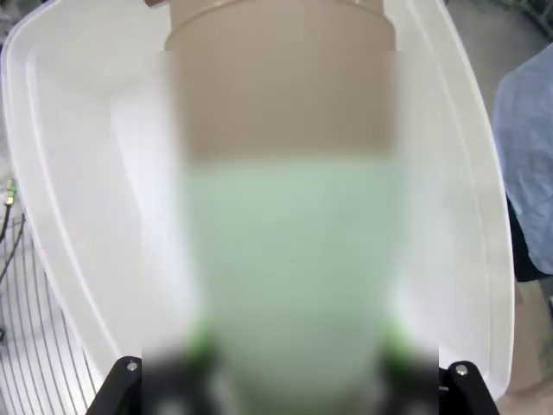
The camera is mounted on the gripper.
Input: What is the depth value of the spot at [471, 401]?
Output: Looks like 6.7 cm.
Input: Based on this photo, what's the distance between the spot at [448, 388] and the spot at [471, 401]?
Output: About 1.2 cm apart.
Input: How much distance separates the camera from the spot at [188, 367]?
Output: I'd say 8.9 cm.
